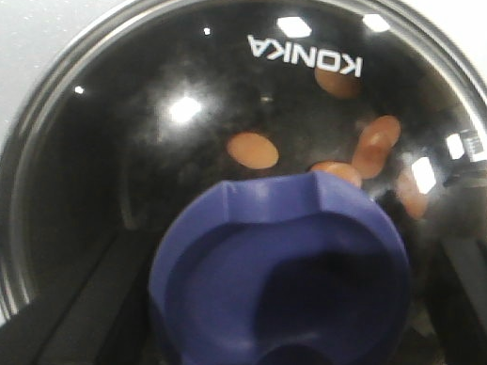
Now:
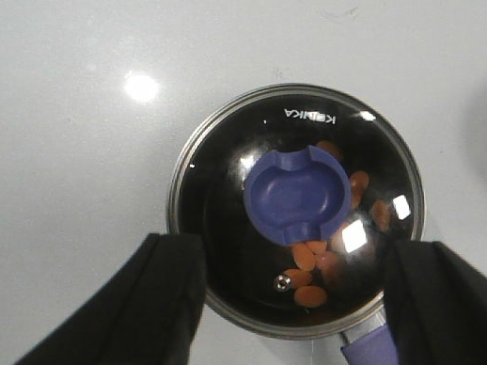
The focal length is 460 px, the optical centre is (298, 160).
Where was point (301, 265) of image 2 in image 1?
hidden
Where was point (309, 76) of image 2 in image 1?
out of view
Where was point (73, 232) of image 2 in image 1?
out of view
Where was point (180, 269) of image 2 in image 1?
on the gripper
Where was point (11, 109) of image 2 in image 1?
out of view
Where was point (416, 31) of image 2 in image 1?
out of view
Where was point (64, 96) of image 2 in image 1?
out of view
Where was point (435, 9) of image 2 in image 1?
out of view
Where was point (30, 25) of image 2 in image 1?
out of view
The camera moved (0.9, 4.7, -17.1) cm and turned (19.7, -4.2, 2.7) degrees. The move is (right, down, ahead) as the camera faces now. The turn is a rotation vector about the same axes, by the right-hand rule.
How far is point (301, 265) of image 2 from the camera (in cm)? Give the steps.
In image 1: hidden, so can't triangulate
Depth ≈ 29.6 cm
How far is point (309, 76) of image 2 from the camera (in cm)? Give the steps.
In image 1: out of view, so can't triangulate
Depth ≈ 42.9 cm
